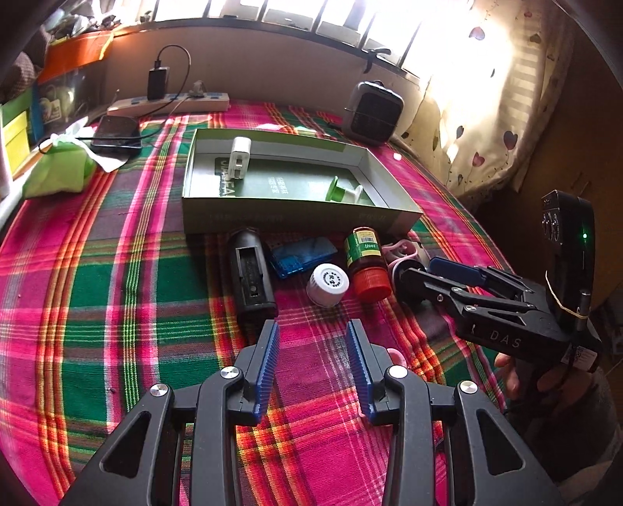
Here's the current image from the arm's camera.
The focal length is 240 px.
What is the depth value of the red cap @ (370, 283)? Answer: 6.6 in
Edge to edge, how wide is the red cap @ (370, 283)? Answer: 1.1 in
